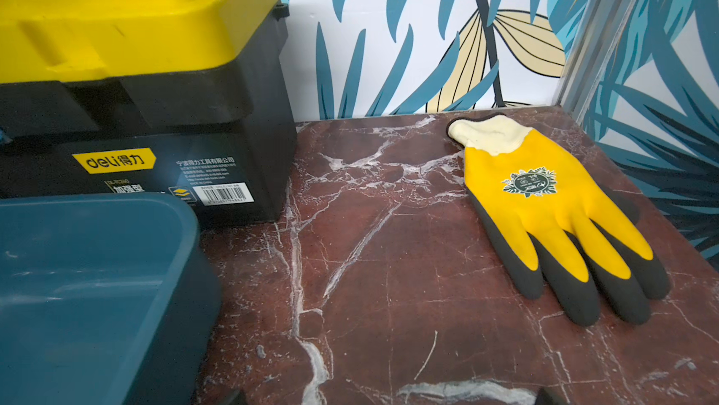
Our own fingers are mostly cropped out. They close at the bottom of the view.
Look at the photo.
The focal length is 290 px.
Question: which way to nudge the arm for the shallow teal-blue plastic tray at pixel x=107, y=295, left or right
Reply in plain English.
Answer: The lateral correction needed for the shallow teal-blue plastic tray is to the left.

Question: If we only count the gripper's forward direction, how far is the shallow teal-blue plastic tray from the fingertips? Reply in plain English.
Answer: In the gripper's forward direction, the gap from the tips to the shallow teal-blue plastic tray measures 11.2 cm.

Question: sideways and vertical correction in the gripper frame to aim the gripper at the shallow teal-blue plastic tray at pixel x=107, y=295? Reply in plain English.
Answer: The alignment correction needed for the shallow teal-blue plastic tray at pixel x=107, y=295 in the gripper's frame is 21.5 cm to the left and 4.4 cm down.

